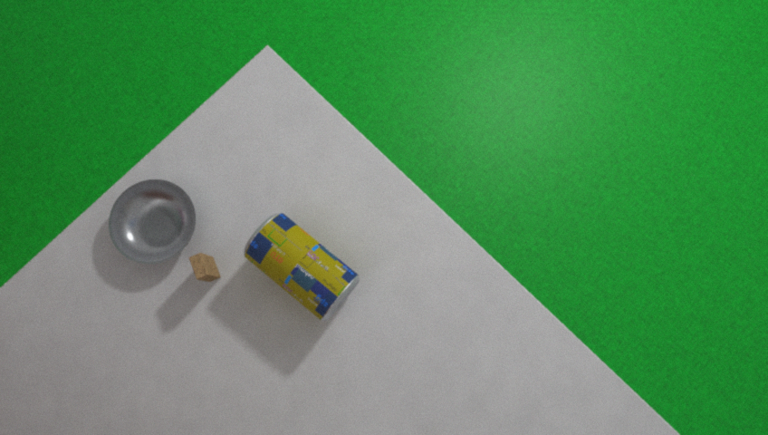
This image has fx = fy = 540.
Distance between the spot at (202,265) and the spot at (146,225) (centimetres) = 10.9
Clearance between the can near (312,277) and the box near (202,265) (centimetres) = 4.1
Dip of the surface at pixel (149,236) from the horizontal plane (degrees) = 0
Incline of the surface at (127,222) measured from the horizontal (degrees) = 41
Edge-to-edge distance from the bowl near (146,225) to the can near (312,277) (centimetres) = 6.7
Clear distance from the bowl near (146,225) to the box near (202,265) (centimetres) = 1.9
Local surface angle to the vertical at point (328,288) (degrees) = 90
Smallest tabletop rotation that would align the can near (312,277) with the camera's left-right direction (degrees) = 39
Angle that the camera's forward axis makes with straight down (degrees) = 10
